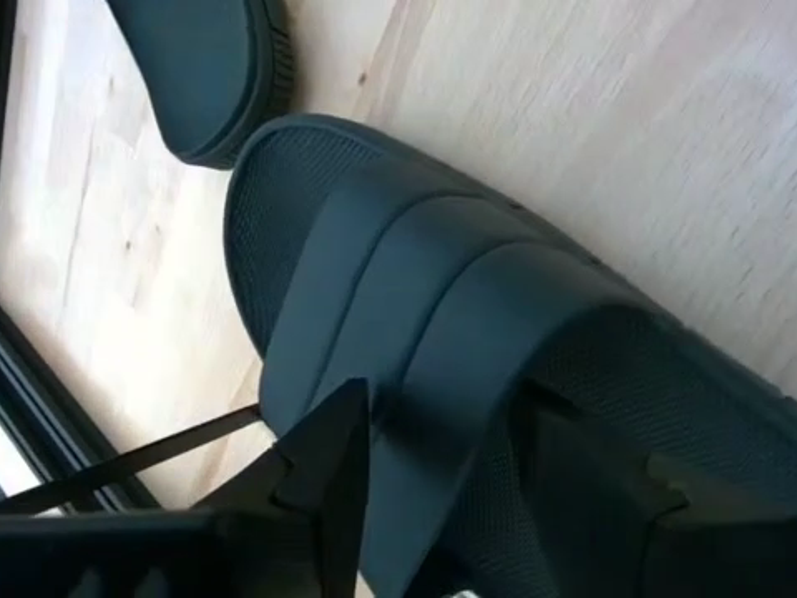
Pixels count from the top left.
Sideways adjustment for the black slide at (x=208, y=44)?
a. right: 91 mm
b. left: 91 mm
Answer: b. left: 91 mm
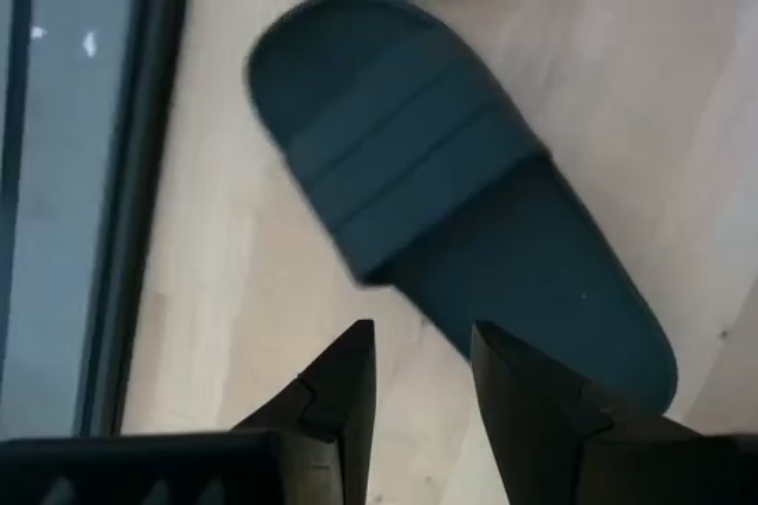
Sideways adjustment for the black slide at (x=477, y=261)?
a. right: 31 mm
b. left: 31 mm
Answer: a. right: 31 mm
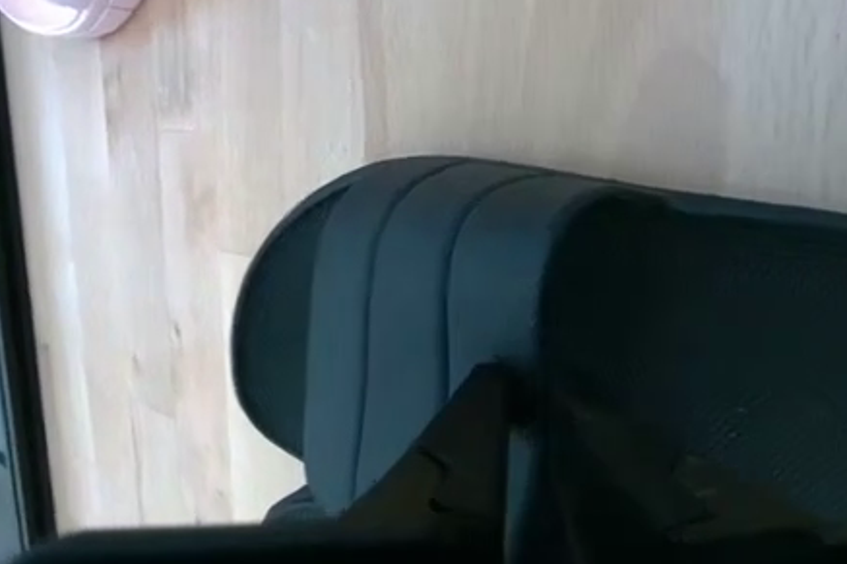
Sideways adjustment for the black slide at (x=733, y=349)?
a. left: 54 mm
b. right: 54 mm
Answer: b. right: 54 mm
